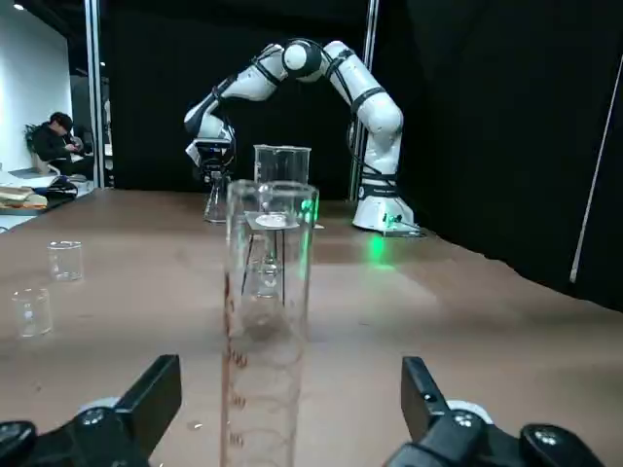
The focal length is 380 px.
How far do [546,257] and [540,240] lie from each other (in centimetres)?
4.0

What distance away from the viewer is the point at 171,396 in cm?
13.3

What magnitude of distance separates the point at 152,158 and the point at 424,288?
52.90 inches

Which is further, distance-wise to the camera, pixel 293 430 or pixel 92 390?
pixel 92 390

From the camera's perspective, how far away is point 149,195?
1554 mm

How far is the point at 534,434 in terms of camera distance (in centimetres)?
9.0

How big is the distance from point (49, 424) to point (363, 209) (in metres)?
1.012

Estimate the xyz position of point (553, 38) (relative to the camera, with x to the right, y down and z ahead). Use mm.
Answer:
(512, -428, 798)

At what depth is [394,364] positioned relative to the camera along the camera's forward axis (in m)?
0.465

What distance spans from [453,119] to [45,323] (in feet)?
3.654

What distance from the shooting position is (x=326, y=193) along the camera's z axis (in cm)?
183.4

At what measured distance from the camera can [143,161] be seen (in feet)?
5.296

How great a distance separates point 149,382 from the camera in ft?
0.384

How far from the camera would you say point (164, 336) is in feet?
1.591

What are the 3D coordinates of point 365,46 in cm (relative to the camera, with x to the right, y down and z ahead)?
(22.6, -83.4, 162.3)

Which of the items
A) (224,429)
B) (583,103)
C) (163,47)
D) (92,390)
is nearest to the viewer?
(224,429)

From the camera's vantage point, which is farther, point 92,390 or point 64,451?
point 92,390

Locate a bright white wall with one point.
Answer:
[34,88]
